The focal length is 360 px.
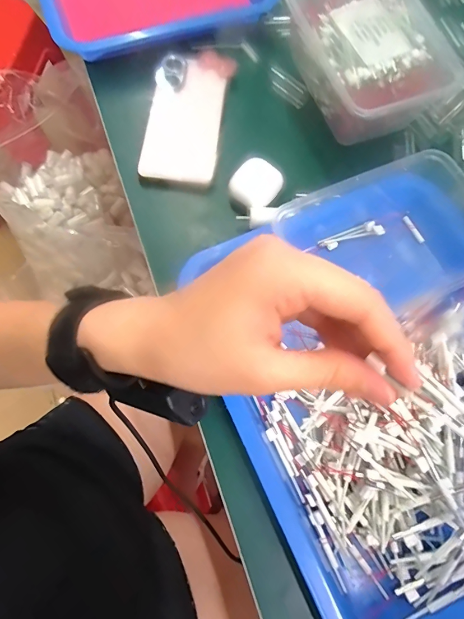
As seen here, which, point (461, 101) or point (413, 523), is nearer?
point (413, 523)

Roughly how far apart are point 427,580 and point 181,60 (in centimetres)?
54.3

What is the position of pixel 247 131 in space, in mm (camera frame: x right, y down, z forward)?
(19, -209, 424)

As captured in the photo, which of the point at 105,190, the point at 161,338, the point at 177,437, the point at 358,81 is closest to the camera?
the point at 161,338

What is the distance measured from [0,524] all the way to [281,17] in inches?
24.66

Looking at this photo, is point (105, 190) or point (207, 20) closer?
point (207, 20)

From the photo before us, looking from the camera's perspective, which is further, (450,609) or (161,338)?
(450,609)

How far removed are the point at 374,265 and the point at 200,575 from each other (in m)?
0.426

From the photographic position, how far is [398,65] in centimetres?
32.6

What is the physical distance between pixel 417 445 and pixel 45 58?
3.568ft

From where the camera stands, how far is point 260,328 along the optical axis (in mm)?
142

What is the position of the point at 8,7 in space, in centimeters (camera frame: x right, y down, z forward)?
(-48.8, -66.0, 79.0)

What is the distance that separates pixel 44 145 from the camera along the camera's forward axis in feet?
2.990

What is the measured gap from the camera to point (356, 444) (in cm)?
24.6

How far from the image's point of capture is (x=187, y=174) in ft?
1.289

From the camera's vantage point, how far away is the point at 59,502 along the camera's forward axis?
1.247 ft

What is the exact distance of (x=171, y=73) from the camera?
0.410 meters

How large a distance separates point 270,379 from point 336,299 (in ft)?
0.138

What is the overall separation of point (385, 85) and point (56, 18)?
0.373 m

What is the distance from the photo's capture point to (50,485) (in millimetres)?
377

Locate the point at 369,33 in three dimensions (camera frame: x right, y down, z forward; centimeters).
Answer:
(12.7, -25.3, 33.2)

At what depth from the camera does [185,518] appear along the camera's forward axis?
0.500 metres

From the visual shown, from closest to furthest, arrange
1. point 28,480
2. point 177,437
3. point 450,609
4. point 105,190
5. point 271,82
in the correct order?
point 450,609 → point 28,480 → point 271,82 → point 177,437 → point 105,190
